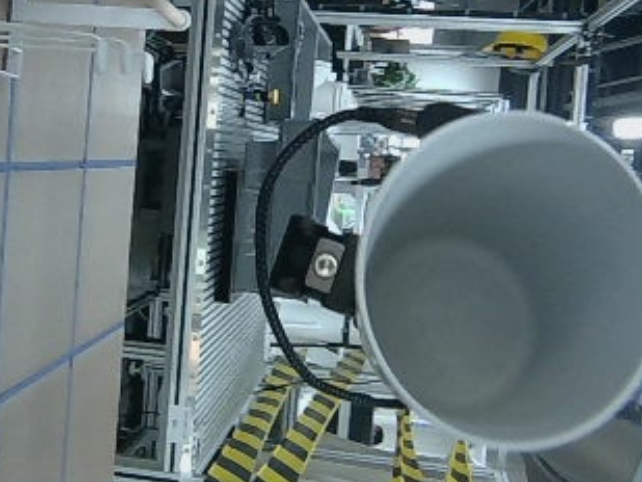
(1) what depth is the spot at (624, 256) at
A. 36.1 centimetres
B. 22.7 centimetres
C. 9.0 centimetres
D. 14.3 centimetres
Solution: A. 36.1 centimetres
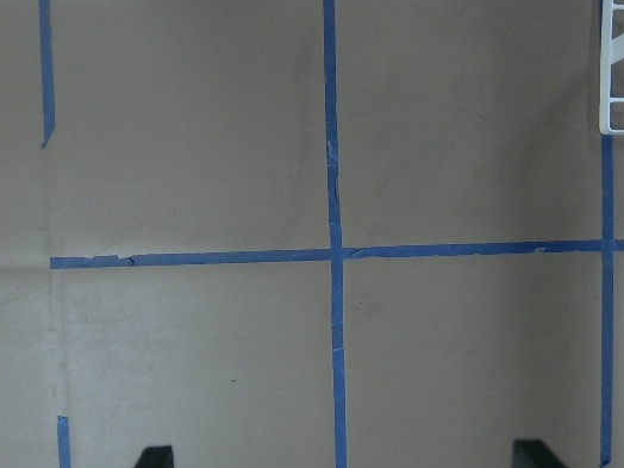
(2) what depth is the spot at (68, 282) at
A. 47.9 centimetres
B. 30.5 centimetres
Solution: A. 47.9 centimetres
